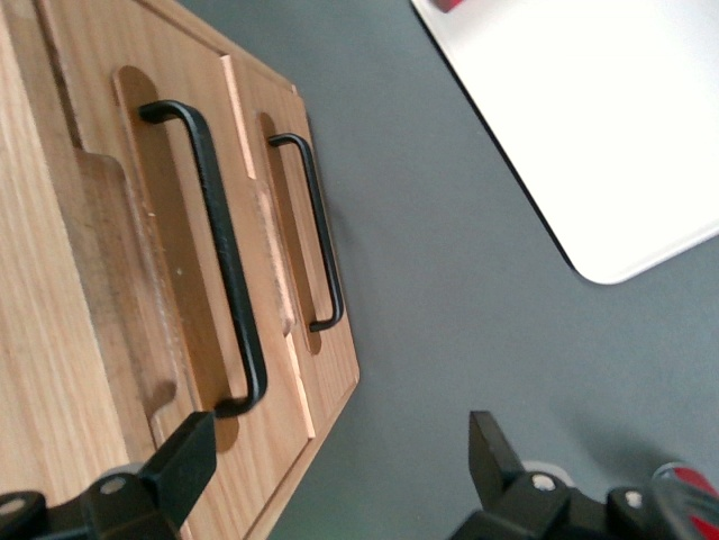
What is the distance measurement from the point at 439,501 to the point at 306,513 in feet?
0.599

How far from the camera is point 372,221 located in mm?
486

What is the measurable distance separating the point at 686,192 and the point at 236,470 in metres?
0.455

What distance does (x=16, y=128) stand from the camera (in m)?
0.170

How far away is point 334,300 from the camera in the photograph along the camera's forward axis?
0.367m

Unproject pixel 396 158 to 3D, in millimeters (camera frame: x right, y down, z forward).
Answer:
(33, -121, 468)

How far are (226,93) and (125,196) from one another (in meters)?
0.146

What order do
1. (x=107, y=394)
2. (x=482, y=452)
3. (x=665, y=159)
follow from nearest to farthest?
(x=482, y=452) < (x=107, y=394) < (x=665, y=159)

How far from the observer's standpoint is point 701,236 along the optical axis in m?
0.409

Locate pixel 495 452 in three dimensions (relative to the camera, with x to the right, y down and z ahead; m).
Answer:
(0.034, 0.047, 0.111)

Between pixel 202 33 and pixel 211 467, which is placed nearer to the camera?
pixel 211 467

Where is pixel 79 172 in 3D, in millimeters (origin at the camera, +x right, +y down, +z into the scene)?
(-123, -42, 184)

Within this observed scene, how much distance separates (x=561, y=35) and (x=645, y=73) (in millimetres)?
85

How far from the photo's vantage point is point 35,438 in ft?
0.640

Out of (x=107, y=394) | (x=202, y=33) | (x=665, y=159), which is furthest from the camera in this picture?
(x=665, y=159)

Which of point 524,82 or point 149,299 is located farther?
point 524,82

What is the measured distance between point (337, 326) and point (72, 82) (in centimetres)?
31.6

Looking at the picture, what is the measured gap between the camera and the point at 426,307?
0.489m

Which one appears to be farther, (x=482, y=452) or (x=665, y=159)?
(x=665, y=159)

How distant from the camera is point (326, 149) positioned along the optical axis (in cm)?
48.4

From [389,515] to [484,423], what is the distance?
1.628ft

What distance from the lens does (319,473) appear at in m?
0.559

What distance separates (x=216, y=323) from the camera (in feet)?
0.820
